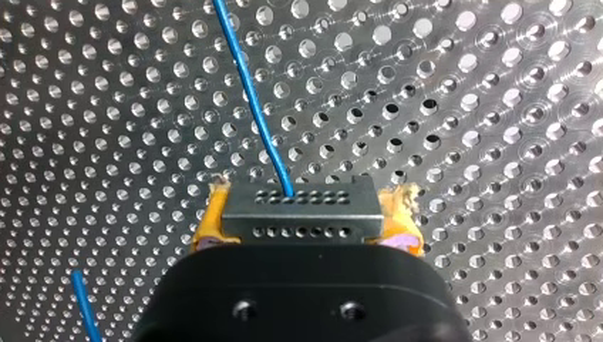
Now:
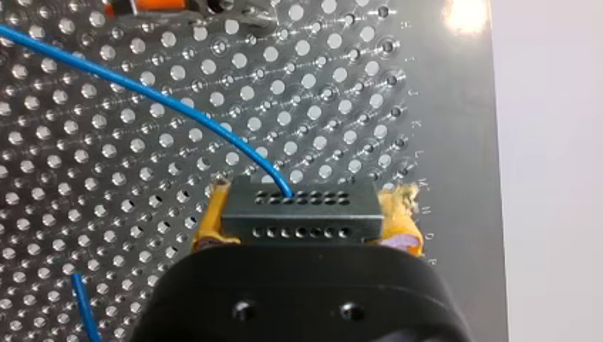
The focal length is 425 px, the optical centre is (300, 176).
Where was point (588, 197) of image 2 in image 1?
out of view
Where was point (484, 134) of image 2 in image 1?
out of view
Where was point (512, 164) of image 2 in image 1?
out of view
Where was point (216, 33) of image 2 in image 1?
out of view
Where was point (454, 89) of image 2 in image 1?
out of view
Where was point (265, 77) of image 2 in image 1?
out of view
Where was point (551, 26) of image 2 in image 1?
out of view
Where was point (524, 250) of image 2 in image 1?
out of view
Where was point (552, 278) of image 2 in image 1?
out of view
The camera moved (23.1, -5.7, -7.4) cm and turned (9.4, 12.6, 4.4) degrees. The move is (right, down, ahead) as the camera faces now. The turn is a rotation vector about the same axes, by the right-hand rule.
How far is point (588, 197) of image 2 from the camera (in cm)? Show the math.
Match in image 1: out of view, so can't triangulate
Estimated depth ≈ 29.2 cm
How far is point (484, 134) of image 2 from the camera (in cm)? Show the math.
Match in image 1: out of view, so can't triangulate
Estimated depth ≈ 27.6 cm
